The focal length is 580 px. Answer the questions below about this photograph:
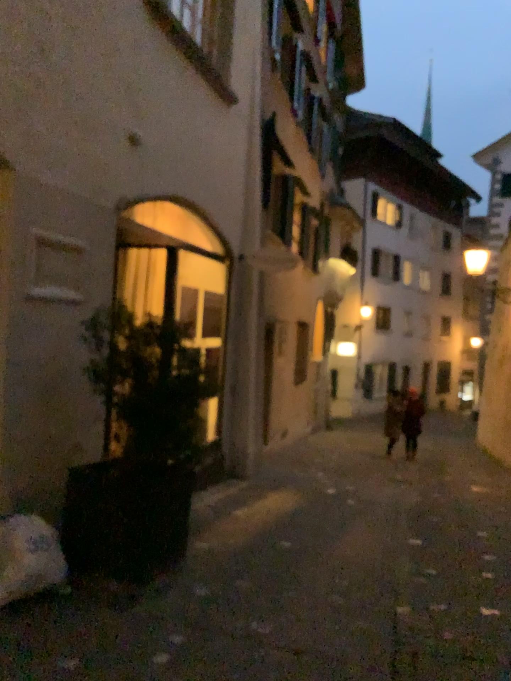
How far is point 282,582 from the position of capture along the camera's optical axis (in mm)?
3584

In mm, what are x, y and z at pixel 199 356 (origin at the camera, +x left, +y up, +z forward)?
(370, -158, 3891)

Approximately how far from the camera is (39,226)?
3.30 meters

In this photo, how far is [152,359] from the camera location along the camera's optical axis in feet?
11.7

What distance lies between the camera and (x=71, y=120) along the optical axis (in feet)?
11.5

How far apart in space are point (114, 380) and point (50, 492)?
2.72 feet

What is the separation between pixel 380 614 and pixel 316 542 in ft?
3.97

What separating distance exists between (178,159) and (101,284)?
1.47m

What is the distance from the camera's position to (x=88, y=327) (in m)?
3.75

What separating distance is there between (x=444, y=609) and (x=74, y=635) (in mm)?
2109

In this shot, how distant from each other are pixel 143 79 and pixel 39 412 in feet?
8.45

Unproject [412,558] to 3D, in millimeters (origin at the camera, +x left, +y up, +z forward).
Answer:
(-1189, -1699, 4336)

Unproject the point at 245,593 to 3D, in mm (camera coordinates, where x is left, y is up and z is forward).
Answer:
(56, -1519, 3363)

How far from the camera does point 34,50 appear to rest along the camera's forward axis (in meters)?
3.14

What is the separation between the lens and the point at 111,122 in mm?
3969

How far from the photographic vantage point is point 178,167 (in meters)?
4.85

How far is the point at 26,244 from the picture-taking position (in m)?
3.19

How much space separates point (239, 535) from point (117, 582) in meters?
1.33
